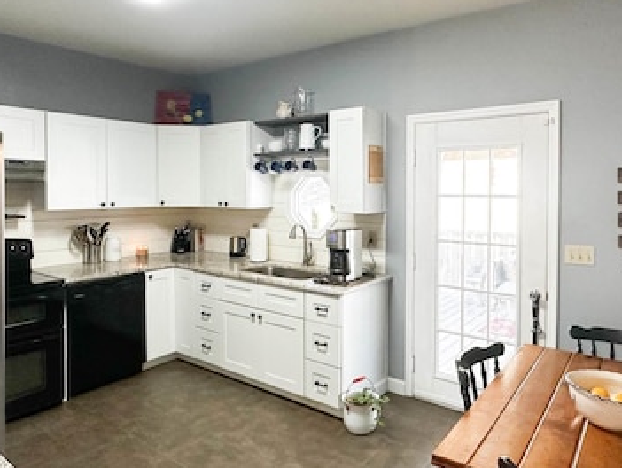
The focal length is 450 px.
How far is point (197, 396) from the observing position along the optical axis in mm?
3604

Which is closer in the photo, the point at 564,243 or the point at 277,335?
the point at 564,243

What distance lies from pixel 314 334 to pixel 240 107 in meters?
2.43

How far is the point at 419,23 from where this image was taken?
313 centimetres

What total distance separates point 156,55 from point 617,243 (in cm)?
397

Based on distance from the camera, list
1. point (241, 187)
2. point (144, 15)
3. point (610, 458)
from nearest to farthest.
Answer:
point (610, 458)
point (144, 15)
point (241, 187)

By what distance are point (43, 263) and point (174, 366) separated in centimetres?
142

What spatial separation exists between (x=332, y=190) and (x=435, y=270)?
97cm

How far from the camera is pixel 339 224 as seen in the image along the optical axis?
378cm

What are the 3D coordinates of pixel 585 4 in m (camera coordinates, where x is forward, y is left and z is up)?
(2.45, -1.64, 1.37)

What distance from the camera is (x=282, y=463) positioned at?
8.84 ft

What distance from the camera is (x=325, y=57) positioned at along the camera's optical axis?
371 cm

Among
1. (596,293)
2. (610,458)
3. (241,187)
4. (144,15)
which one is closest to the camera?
(610,458)

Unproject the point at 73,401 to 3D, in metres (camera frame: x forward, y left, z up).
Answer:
(3.57, 1.72, -1.21)

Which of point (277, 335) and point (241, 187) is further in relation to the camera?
point (241, 187)

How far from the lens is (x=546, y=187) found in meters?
2.68

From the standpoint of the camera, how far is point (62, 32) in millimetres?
3538

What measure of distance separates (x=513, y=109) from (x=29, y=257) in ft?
11.1

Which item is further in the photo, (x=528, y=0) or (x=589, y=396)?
(x=528, y=0)

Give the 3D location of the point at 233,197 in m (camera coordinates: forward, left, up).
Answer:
(4.22, 0.70, 0.36)

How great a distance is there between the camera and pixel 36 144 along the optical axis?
3618 mm

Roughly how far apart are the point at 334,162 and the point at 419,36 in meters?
1.12

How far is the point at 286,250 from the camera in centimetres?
419
